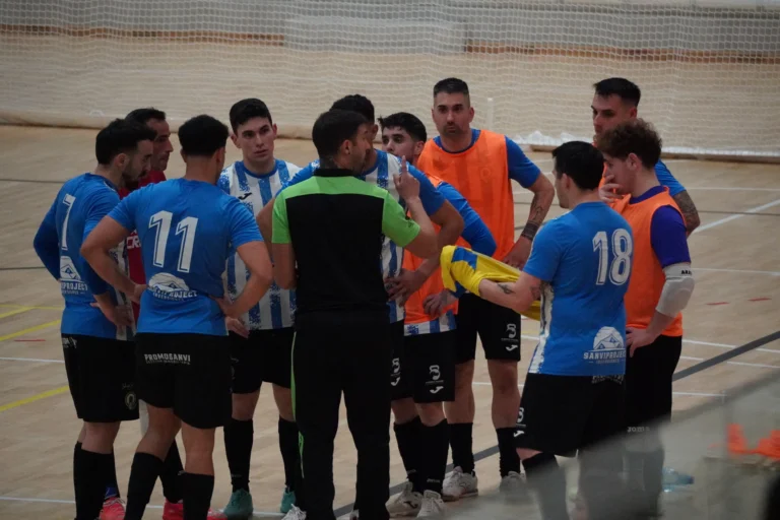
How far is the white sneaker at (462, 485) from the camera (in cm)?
3460.0
